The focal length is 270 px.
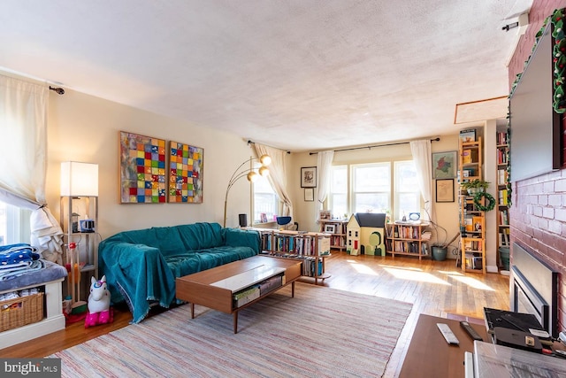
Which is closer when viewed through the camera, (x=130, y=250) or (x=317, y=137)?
(x=130, y=250)

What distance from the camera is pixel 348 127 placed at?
182 inches

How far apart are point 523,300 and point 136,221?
4041mm

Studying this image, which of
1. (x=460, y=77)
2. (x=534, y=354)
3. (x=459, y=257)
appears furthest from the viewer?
(x=459, y=257)

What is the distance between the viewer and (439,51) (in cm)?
223

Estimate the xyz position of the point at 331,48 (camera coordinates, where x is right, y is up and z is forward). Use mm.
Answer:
(395, 1153, 2176)

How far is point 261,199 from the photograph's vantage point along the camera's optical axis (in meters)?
6.09

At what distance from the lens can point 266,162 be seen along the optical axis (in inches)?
161

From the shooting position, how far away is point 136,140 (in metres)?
3.60

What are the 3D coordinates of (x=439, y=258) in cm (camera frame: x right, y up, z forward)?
(305, -137, 519)

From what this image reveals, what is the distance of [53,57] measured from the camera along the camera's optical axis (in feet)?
7.66

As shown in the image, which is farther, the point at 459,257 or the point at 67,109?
the point at 459,257

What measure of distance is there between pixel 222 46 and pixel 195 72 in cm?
58

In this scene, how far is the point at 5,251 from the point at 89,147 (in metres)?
1.34

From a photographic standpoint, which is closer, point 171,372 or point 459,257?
point 171,372

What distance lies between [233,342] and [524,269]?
7.16ft

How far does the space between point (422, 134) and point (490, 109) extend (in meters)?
1.47

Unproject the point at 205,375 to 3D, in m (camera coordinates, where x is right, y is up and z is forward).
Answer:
(-0.53, -1.29, 1.83)

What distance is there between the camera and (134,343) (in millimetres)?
2221

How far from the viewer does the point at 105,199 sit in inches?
131

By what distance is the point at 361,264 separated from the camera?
4.98 m

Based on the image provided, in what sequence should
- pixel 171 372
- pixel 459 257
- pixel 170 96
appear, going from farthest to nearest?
pixel 459 257 > pixel 170 96 > pixel 171 372

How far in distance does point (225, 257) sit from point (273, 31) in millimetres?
2757
